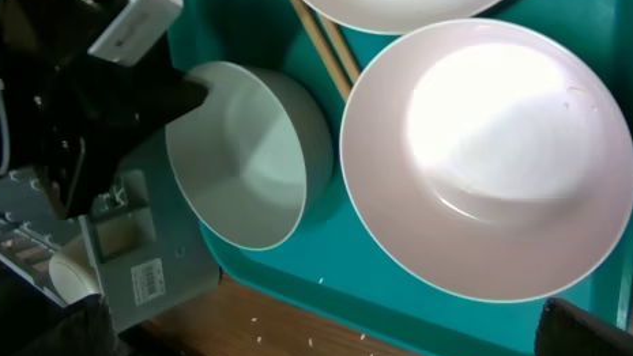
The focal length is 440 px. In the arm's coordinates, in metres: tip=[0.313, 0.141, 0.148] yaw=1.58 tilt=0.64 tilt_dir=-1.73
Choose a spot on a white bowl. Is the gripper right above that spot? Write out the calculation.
White bowl: at (249, 144)
Spot straight below the gripper: (513, 151)
Error right in the image ≈ -0.182 m
Error up in the image ≈ -0.030 m
Image right, in the arm's axes = (cos(yaw), sin(yaw)) = (cos(1.58), sin(1.58)) = (-0.009, 1.000)
Image up, in the arm's axes = (-sin(yaw), cos(yaw)) = (-1.000, -0.009)
Move = error right × image right + error up × image up = -0.182 × (-0.009, 1.000) + (-0.030) × (-1.000, -0.009) = (0.032, -0.182) m
New position = tip + move = (0.313, 0.141) + (0.032, -0.182) = (0.345, -0.041) m
Distance to move = √(0.032² + (-0.182)²) = 0.185 m
Lined up (within 0.02 m)? 0.185 ≥ 0.02, so no
